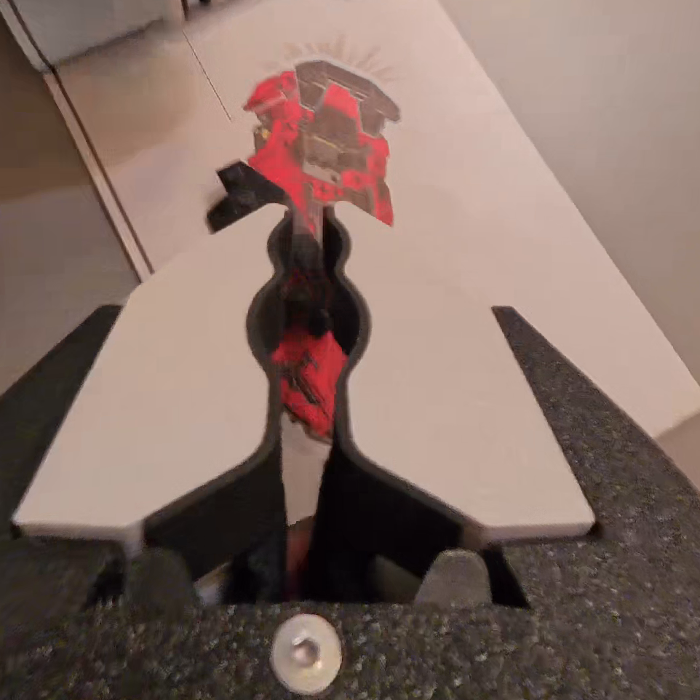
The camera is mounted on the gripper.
**Camera distance of point column 153, row 595? (in centimetres) Reply in plain English.**
Judging by eye, point column 153, row 595 is 6.1 centimeters from the camera.

**Which is the more faraway one, point column 486, row 335 or point column 682, row 409? Reply in plain English.**
Looking at point column 486, row 335 and point column 682, row 409, the one further back is point column 682, row 409.

**Point column 166, row 102 vs point column 6, row 428: is the first one farther from the camera? Yes or no?**
Yes.

**Distance of point column 389, row 163 from the lens? (in centimetres) Reply in plain English.**
Point column 389, row 163 has a depth from the camera of 17.6 centimeters.

**What distance is point column 666, row 335 from the camera at? (in centimetres) Reply in plain English.**
Seen from the camera, point column 666, row 335 lies at a depth of 17.9 centimeters.

